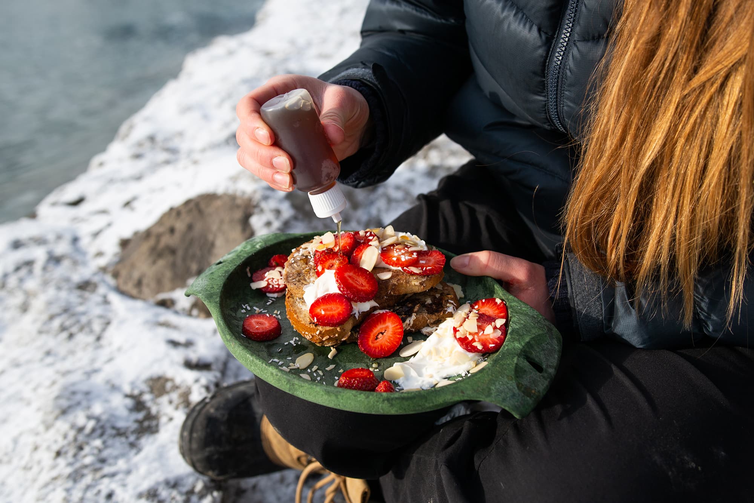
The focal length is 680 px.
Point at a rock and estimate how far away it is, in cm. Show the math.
Position in the image: (182, 244)
Edge pixels: (117, 285), (250, 202)
Size in pixels = √((250 - 117)² + (285 - 202)²) = 157 px
Real size ≈ 17.9 cm
Depth = focal length · real size / size in pixels = 680 · 17.9 / 157 = 77.5 cm
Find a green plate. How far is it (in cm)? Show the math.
Position in the image: (488, 383)
Edge pixels: (186, 293), (551, 377)
Size in pixels = √((551 - 186)² + (377 - 293)²) = 375 px
Real size ≈ 23.5 cm
Depth = focal length · real size / size in pixels = 680 · 23.5 / 375 = 42.6 cm
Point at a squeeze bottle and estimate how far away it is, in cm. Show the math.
Position in the image: (307, 149)
Edge pixels: (282, 95), (337, 220)
Size in pixels = √((337 - 282)² + (220 - 95)²) = 137 px
Real size ≈ 8.7 cm
Depth = focal length · real size / size in pixels = 680 · 8.7 / 137 = 43.2 cm
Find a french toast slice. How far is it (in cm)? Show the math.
Position in the image: (343, 332)
Edge pixels: (285, 300), (451, 288)
Size in pixels = √((451 - 285)² + (300 - 288)²) = 166 px
Real size ≈ 11.4 cm
Depth = focal length · real size / size in pixels = 680 · 11.4 / 166 = 46.7 cm
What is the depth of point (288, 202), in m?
0.802
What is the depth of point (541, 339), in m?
0.423
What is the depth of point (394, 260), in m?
0.463
